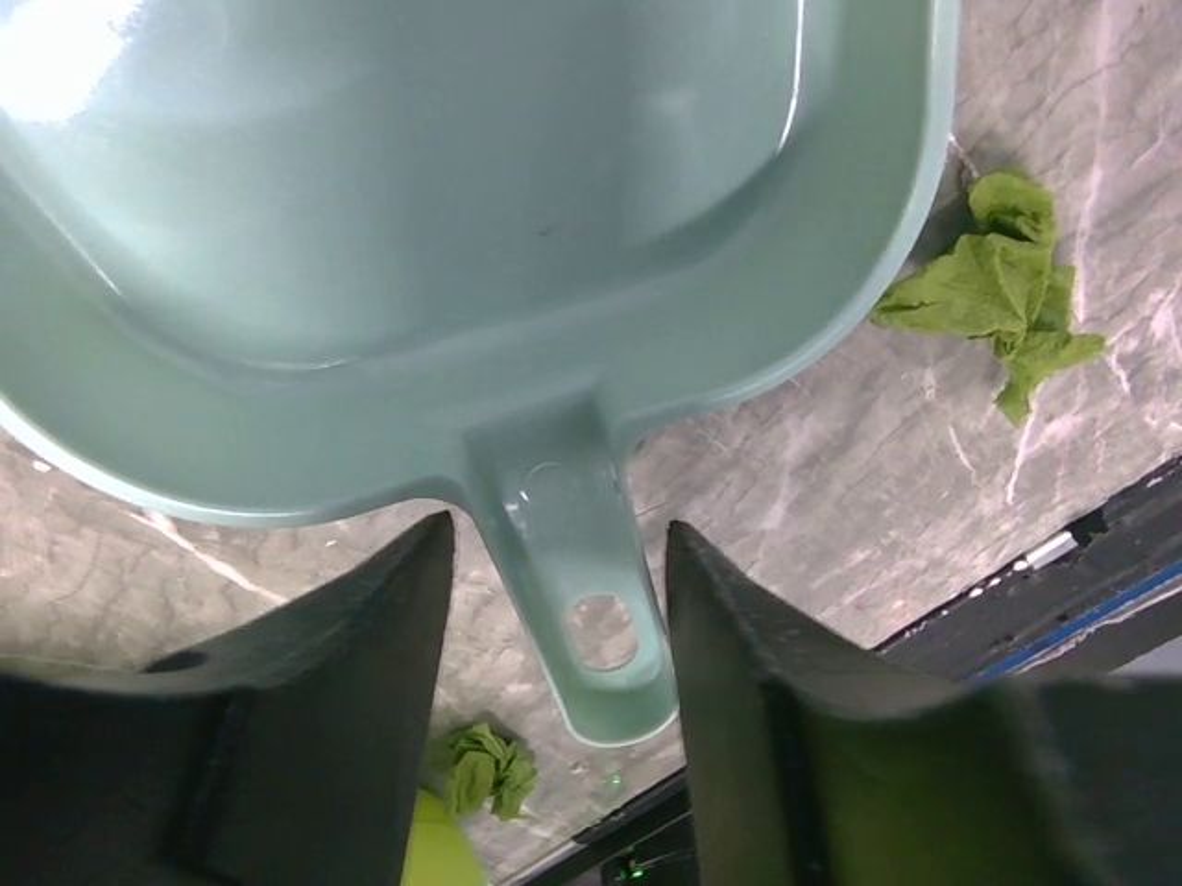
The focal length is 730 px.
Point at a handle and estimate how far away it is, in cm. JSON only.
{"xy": [551, 508], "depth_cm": 12.4}
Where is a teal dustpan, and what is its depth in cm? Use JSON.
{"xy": [346, 257], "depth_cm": 12.3}
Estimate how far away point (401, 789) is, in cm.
11.0
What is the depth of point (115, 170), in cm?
10.7
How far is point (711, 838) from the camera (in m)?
0.09
